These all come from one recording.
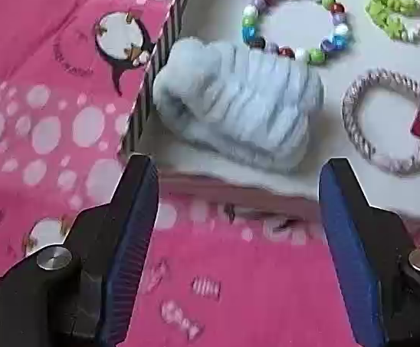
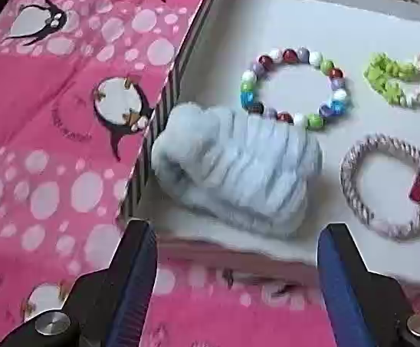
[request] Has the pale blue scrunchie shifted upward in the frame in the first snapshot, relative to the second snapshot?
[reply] Yes
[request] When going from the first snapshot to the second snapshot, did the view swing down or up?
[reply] Up
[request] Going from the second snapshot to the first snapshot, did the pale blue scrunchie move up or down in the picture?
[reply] Up
